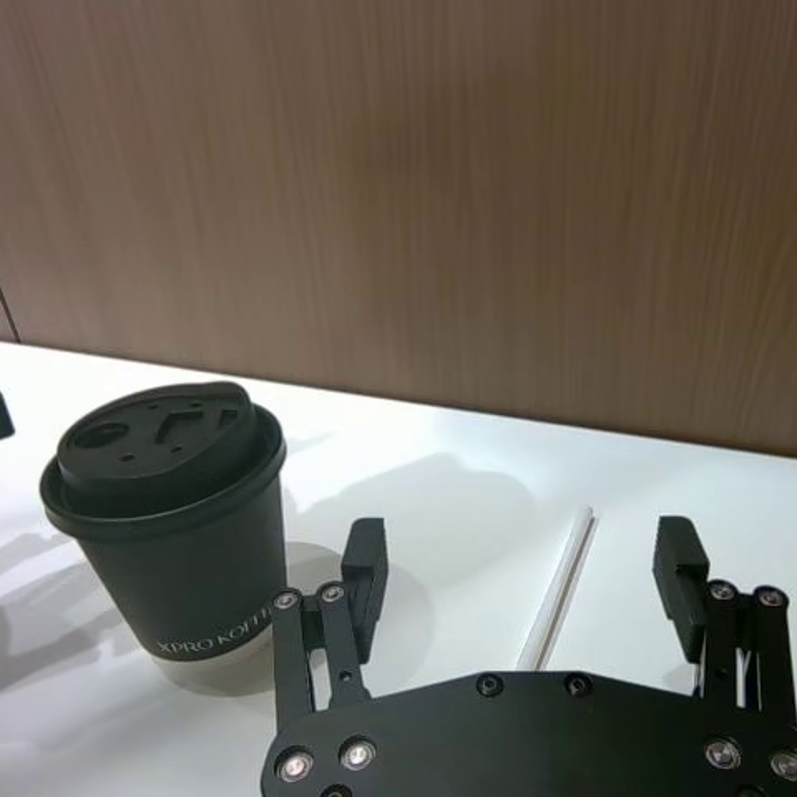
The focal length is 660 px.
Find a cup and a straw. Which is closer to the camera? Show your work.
Cup: at (178, 513), depth ≈ 22.5 cm
Straw: at (555, 590), depth ≈ 32.1 cm
Depths: 22.5 < 32.1
Answer: cup
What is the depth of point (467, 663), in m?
0.284
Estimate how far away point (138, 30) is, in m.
0.416
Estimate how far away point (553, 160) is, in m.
0.374
